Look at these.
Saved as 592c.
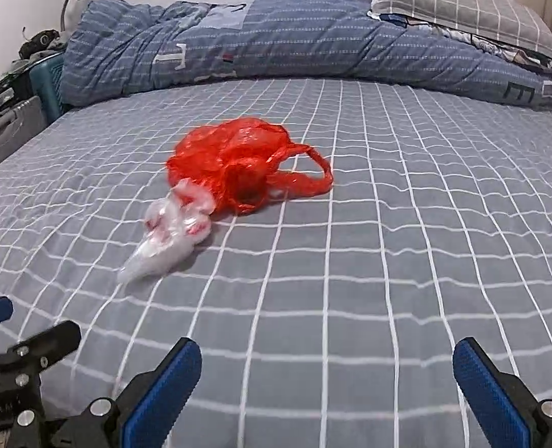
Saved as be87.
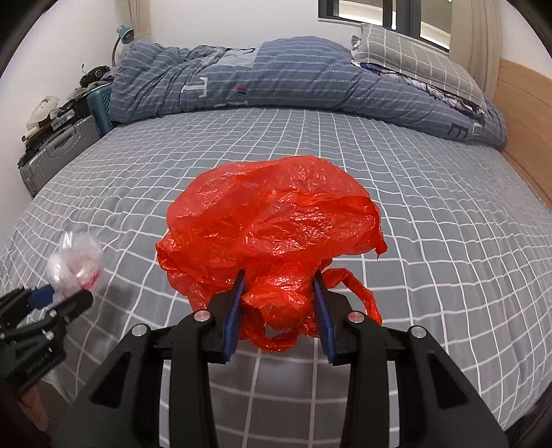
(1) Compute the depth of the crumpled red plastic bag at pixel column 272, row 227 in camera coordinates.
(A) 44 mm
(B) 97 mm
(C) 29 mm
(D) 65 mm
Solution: B
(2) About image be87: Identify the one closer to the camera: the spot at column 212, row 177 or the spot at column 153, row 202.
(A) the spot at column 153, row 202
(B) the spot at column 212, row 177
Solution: B
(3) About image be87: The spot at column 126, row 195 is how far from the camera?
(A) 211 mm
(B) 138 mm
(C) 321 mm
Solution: C
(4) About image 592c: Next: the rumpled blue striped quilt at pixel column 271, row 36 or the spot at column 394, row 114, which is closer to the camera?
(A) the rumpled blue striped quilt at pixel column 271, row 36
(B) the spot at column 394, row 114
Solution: B
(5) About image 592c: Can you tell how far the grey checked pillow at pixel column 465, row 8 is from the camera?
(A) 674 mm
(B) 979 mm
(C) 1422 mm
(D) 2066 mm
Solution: A
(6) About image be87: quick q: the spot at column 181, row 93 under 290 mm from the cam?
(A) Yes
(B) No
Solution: B
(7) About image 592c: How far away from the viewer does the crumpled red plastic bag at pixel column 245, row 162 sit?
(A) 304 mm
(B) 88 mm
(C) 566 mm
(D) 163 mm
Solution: A
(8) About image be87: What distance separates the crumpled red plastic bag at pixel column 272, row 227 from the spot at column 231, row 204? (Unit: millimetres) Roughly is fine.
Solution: 23 mm
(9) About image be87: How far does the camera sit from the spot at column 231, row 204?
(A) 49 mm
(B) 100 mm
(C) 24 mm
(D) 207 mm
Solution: B
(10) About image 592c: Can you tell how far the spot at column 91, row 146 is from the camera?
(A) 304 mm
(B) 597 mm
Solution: B
